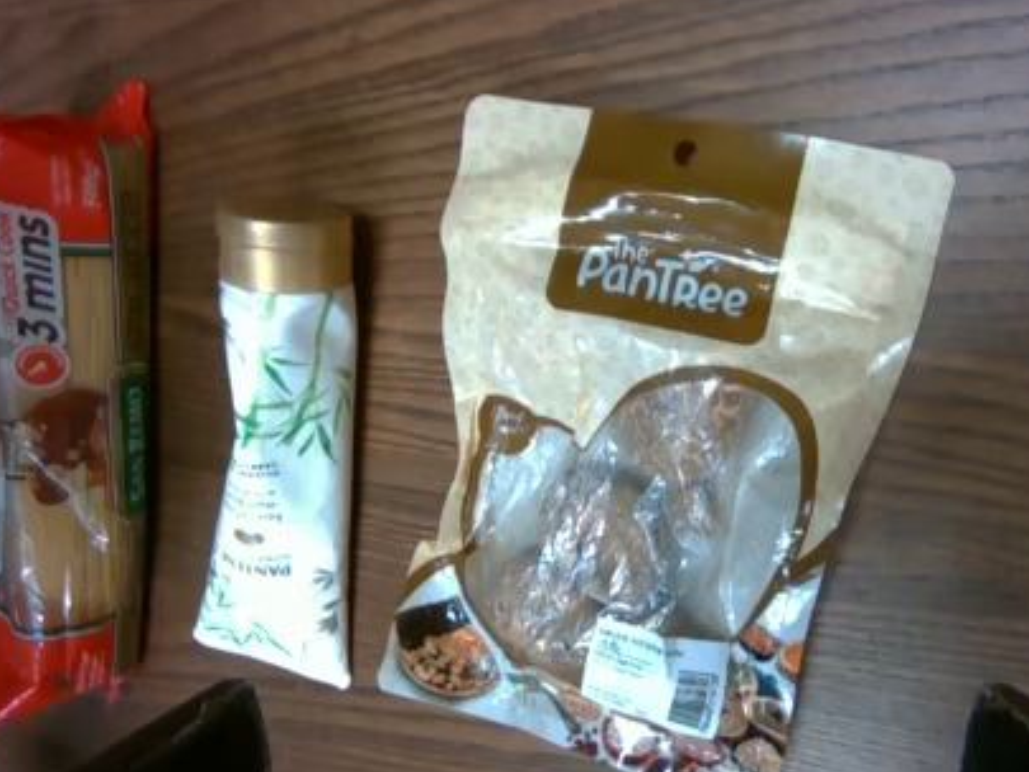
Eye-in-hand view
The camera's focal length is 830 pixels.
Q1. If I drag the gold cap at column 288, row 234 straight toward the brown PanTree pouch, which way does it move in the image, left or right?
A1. right

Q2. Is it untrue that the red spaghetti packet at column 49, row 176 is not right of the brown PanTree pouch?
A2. no

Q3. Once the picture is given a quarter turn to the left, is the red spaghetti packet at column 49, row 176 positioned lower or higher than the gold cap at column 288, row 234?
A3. lower

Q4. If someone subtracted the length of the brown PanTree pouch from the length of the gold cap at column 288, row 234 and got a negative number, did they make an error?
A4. no

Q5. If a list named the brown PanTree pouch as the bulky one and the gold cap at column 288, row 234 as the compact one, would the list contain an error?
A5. no

